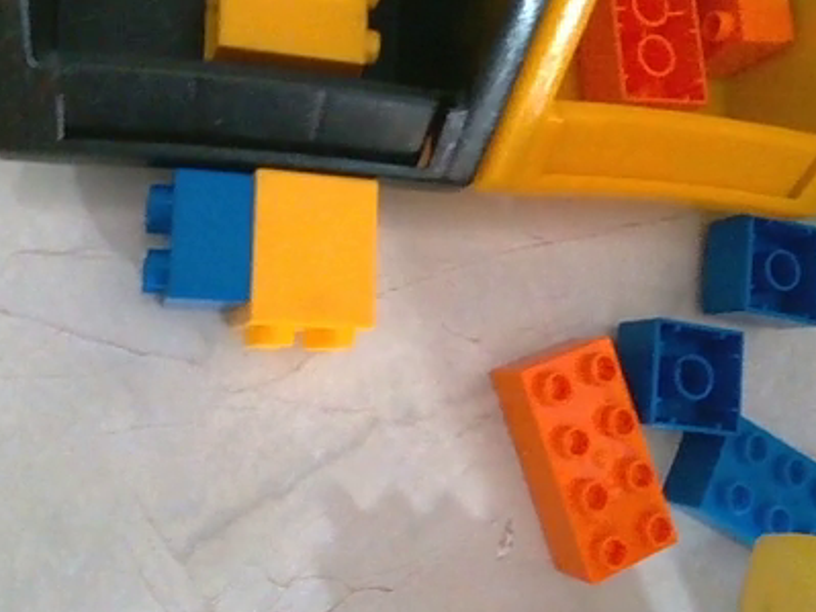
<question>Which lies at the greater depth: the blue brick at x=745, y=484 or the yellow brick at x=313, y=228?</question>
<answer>the blue brick</answer>
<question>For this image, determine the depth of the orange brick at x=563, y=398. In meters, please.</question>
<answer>approximately 0.223 meters</answer>
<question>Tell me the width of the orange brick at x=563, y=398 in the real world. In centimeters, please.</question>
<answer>approximately 3.5 centimeters</answer>
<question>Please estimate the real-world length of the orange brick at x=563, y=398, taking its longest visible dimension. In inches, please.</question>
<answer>approximately 2.5 inches</answer>
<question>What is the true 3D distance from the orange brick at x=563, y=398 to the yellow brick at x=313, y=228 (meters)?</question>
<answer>approximately 0.086 meters</answer>
